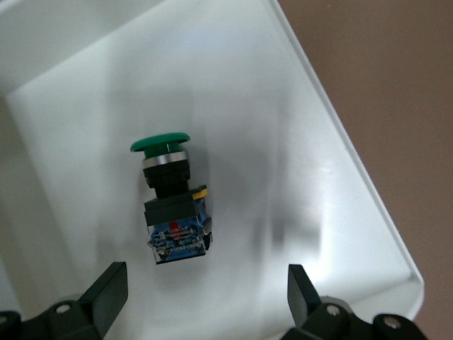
the green-capped button at (169, 202) left/right of gripper ... left
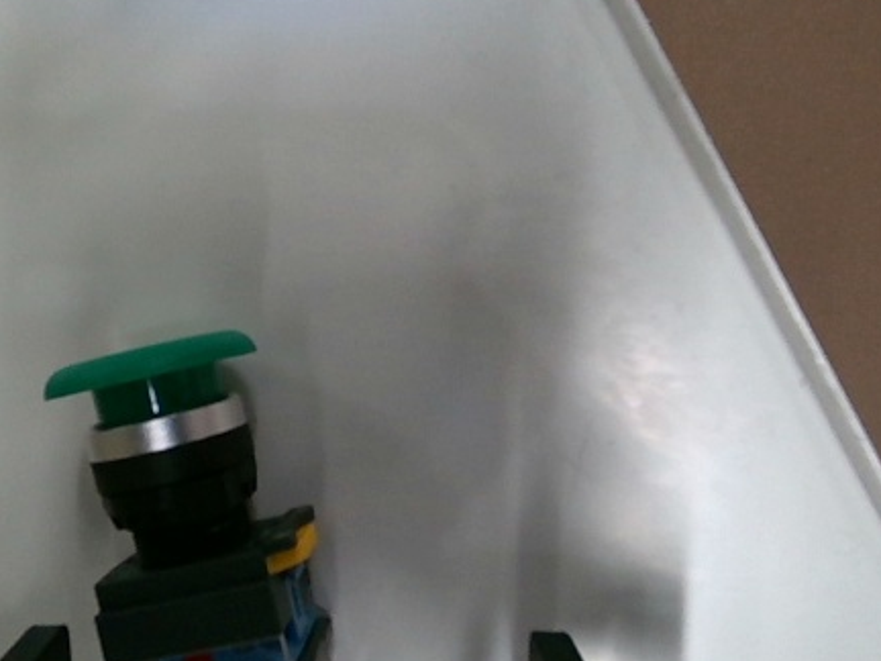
the green button at (182, 545) left/right of gripper ... left
